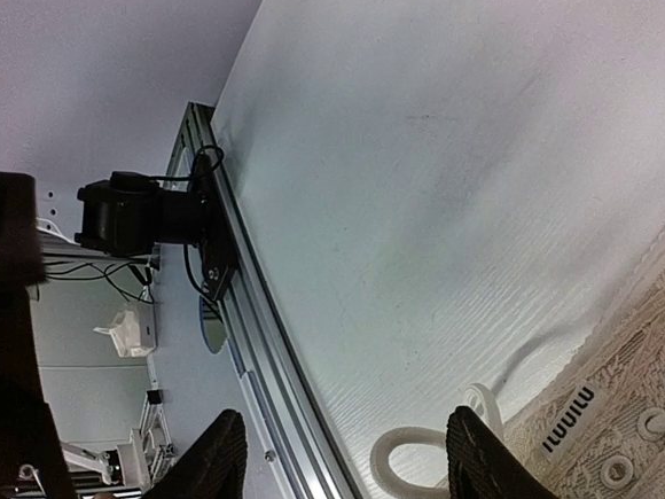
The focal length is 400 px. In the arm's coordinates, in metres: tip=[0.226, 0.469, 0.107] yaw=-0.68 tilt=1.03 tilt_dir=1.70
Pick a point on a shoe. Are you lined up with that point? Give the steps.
Shoe: at (624, 427)
Where the gripper would land if lowered straight down: (532, 363)
Error right in the picture ≈ 0.058 m
Error up in the picture ≈ -0.005 m
Picture right, in the arm's axes = (cos(yaw), sin(yaw)) = (cos(-0.68), sin(-0.68)) = (0.778, -0.629)
Picture up, in the arm's axes = (-sin(yaw), cos(yaw)) = (0.629, 0.778)
Move = error right × picture right + error up × picture up = 0.058 × (0.778, -0.629) + (-0.005) × (0.629, 0.778) = (0.042, -0.040) m
Goal = tip + move = (0.226, 0.469) + (0.042, -0.040) = (0.268, 0.429) m
Length of the move = √(0.042² + (-0.040)²) = 0.058 m
Lined up (within 0.02 m)? 0.058 ≥ 0.02, so no
